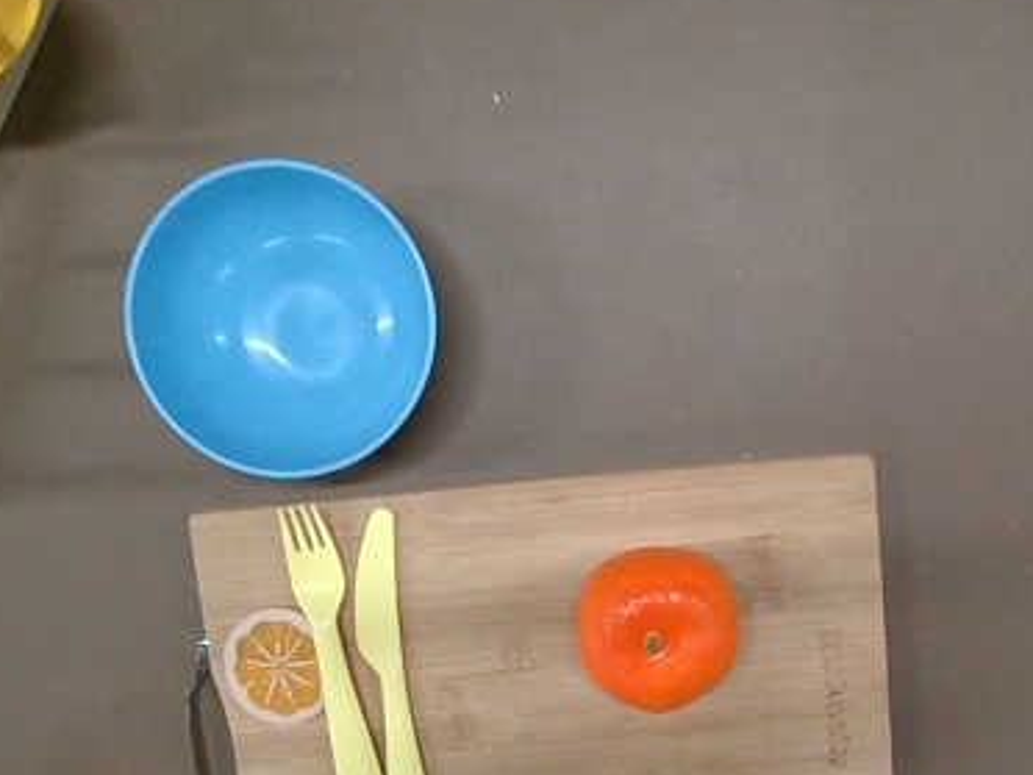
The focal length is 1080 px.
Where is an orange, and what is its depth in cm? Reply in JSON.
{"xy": [656, 606], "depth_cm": 46.4}
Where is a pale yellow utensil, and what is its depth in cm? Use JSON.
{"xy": [317, 570], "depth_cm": 51.4}
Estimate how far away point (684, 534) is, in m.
0.515
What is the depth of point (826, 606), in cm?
52.0
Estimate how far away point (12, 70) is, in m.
0.485
